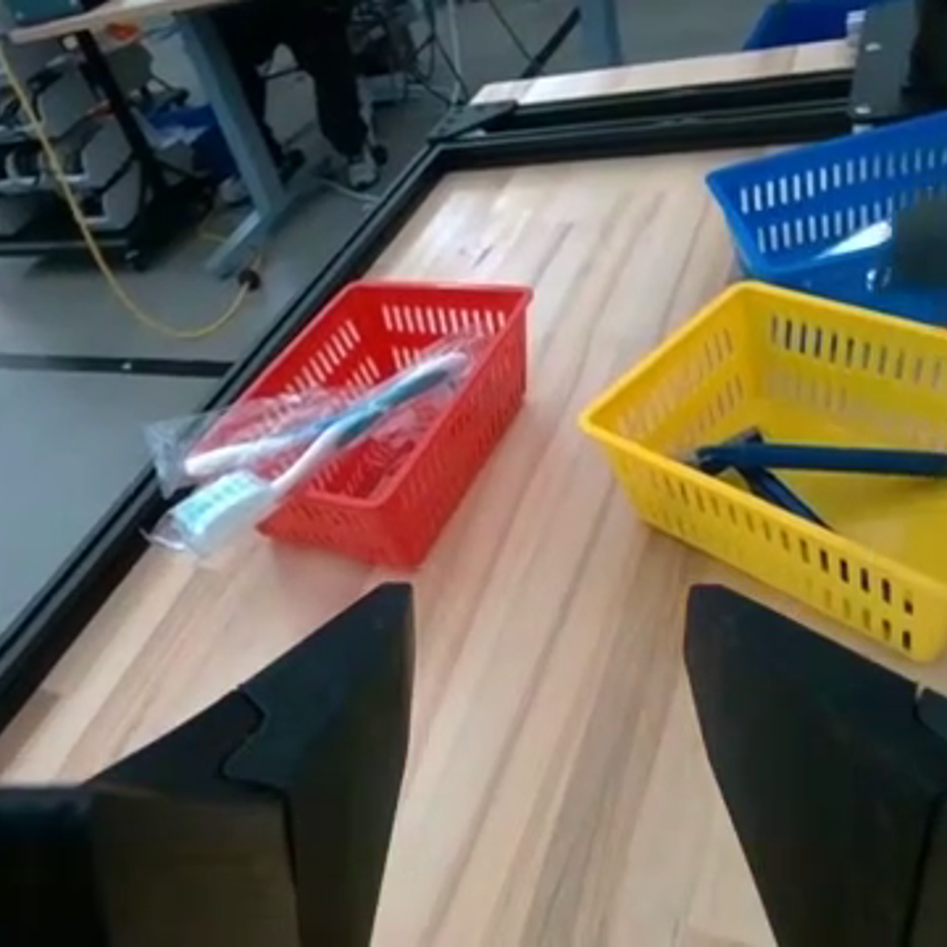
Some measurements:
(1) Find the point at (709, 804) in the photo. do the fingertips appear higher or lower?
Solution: Higher
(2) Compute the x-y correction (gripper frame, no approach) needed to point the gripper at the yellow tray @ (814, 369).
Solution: Right 0.132m, down 0.023m
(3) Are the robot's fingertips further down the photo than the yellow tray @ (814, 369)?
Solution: Yes
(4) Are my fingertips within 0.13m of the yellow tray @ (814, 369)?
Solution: No
